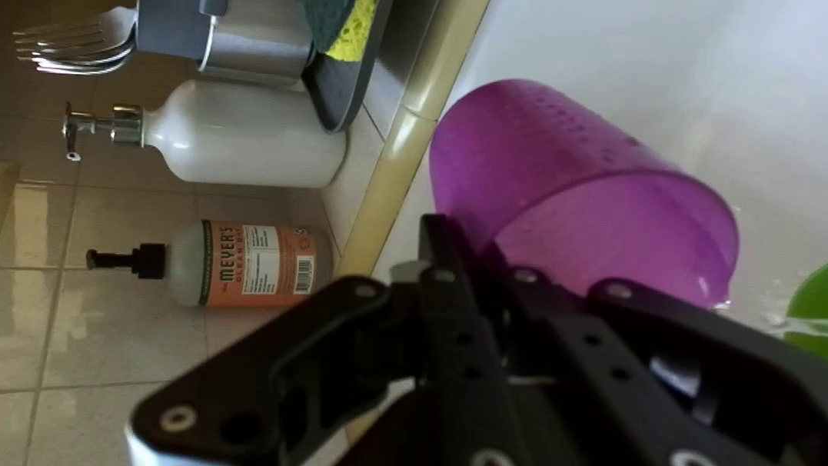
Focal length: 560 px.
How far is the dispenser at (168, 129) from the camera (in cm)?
40.1
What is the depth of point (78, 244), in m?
0.482
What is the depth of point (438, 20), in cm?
33.9
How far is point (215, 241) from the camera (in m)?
0.432
